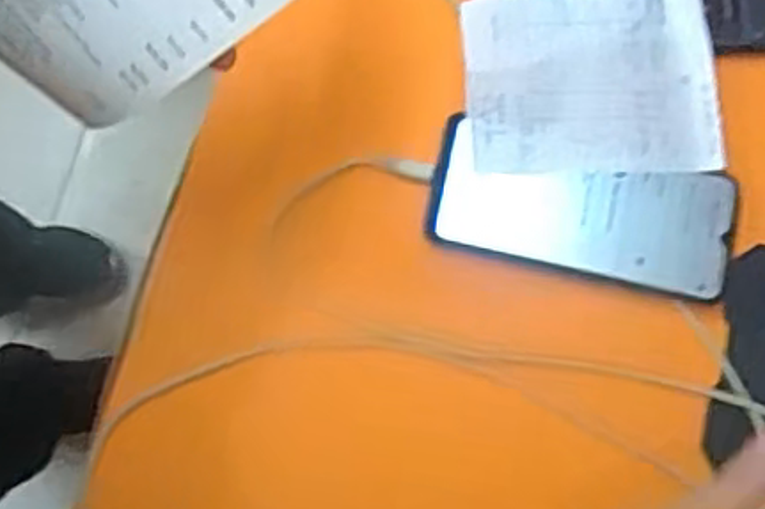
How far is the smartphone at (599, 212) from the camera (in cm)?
55.5
